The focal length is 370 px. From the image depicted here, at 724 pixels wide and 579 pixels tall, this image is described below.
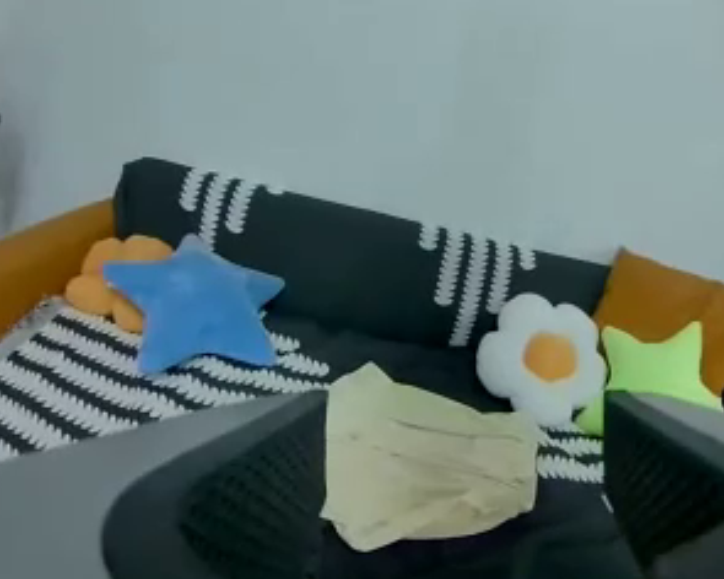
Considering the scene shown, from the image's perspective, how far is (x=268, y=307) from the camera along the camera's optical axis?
920 mm

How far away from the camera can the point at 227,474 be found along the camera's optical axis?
6.6 cm

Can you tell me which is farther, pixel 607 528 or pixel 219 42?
pixel 219 42

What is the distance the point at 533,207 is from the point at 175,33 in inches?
40.13

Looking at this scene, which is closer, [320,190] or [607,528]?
[607,528]

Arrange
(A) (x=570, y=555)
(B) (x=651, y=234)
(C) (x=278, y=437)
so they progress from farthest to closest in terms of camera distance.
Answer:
1. (B) (x=651, y=234)
2. (A) (x=570, y=555)
3. (C) (x=278, y=437)

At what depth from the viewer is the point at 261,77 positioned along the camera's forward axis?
0.809 meters

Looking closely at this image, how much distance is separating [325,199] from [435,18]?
1.670ft

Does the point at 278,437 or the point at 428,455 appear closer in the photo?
the point at 278,437

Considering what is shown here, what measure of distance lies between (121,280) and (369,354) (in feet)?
1.724

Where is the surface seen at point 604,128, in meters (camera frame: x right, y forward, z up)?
(0.604, 0.740, 0.400)

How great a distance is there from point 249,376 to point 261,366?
0.037m

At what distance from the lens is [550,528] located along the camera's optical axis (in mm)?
497

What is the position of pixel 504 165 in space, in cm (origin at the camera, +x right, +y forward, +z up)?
(34.2, 82.2, 30.1)

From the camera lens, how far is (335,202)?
920 mm

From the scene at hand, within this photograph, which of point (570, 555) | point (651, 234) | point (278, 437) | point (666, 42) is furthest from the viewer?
point (651, 234)

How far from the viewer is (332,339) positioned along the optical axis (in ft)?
2.863

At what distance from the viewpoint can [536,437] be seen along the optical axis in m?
0.648

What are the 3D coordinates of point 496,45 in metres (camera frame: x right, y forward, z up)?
(0.291, 0.698, 0.566)

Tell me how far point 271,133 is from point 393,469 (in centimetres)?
76.4

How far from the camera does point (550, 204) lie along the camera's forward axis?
33.42 inches

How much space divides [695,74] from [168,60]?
1.415 meters

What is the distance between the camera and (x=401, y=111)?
2.631 feet
